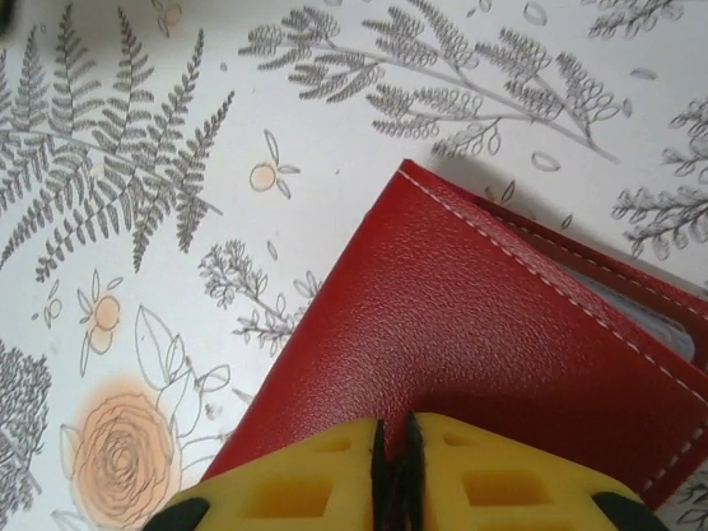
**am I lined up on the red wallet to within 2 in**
yes

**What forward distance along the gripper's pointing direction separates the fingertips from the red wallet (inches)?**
0.4

